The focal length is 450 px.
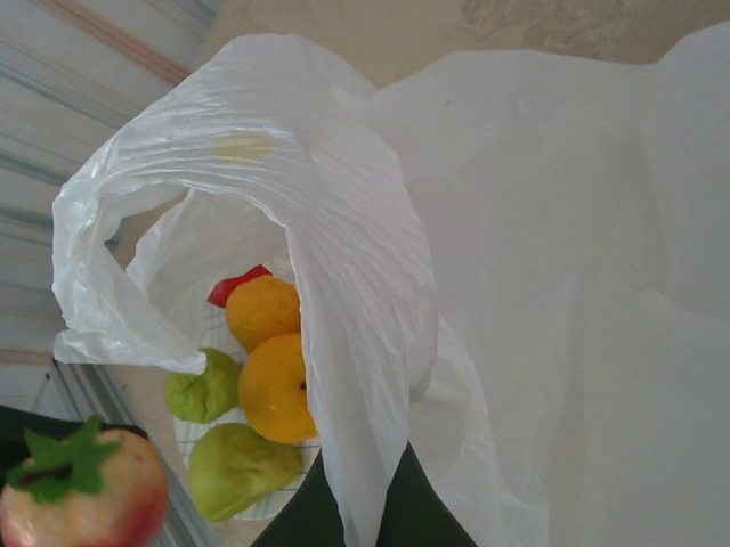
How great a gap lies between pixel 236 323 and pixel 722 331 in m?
0.31

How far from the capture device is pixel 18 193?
64.4 cm

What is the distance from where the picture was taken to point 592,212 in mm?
279

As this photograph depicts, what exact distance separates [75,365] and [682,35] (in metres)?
0.82

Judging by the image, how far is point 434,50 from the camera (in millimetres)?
390

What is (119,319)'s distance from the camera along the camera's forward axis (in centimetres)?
13.6

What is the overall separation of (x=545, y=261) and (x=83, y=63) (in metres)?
0.69

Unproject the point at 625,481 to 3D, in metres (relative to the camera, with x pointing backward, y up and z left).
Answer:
(-0.236, -0.112, -0.140)

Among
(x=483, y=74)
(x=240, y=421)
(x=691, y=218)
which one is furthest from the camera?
(x=240, y=421)

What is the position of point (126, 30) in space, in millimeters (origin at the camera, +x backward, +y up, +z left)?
(-658, 356, 349)

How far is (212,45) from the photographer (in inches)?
26.00

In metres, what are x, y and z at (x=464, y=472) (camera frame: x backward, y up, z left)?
(-0.272, -0.123, -0.062)

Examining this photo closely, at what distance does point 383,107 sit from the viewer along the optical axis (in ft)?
1.32

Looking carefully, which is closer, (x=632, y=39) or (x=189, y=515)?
(x=632, y=39)

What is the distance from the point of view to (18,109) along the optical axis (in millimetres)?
611

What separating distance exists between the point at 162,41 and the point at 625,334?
0.75 meters

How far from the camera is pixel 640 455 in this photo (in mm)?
234

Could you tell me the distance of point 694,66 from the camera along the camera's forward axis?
0.26 meters

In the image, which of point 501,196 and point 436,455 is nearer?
point 436,455

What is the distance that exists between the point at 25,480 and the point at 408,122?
0.34 m

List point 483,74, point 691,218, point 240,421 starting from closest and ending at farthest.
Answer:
point 691,218 < point 483,74 < point 240,421

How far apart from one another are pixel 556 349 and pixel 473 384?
0.180 ft

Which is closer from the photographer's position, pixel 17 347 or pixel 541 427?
pixel 541 427
